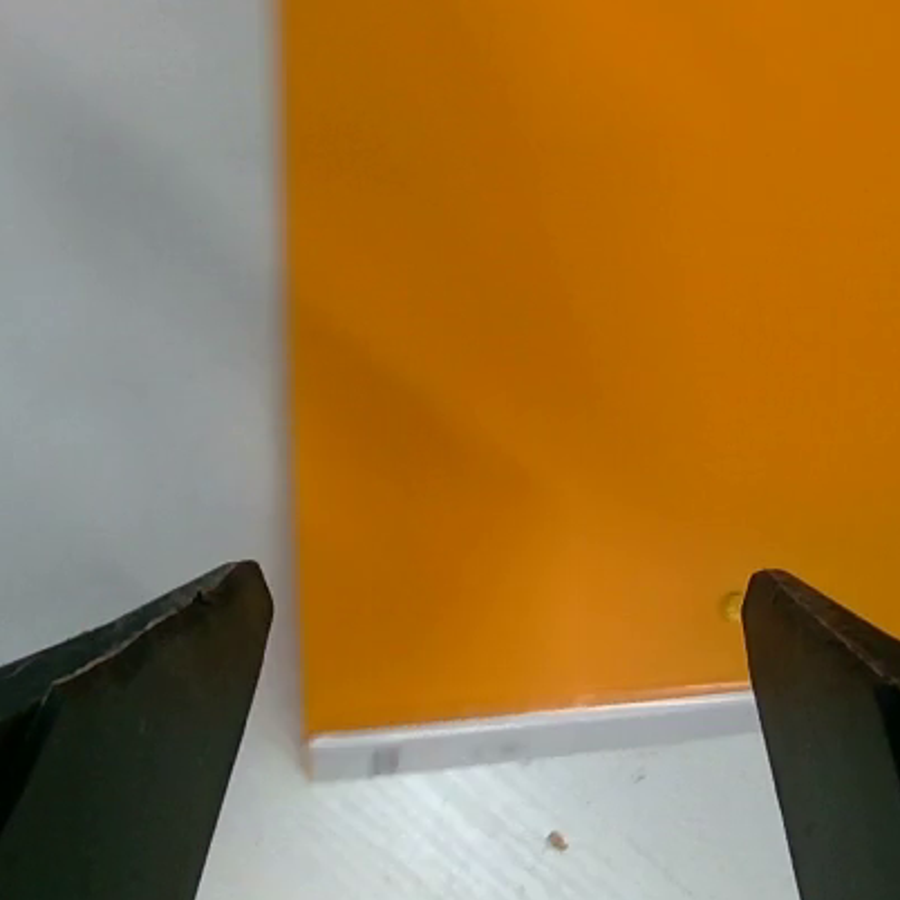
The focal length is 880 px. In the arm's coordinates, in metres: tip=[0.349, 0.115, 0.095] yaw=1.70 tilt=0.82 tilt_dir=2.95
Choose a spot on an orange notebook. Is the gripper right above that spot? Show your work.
Orange notebook: pixel (836, 265)
Where the gripper would land: (420, 523)
Error right in the image: about 0.114 m
Error up in the image: about 0.067 m
Image right, in the arm's axes = (cos(yaw), sin(yaw)) = (cos(1.70), sin(1.70)) = (-0.129, 0.992)
Image up, in the arm's axes = (-sin(yaw), cos(yaw)) = (-0.992, -0.129)
Move = error right * image right + error up * image up = 0.114 * (-0.129, 0.992) + 0.067 * (-0.992, -0.129) = (-0.081, 0.104) m
Goal = tip + move = (0.349, 0.115) + (-0.081, 0.104) = (0.268, 0.219) m
Length of the move = sqrt((-0.081)^2 + 0.104^2) = 0.132 m
Lined up (within 0.02 m)? 0.132 >= 0.02, so no
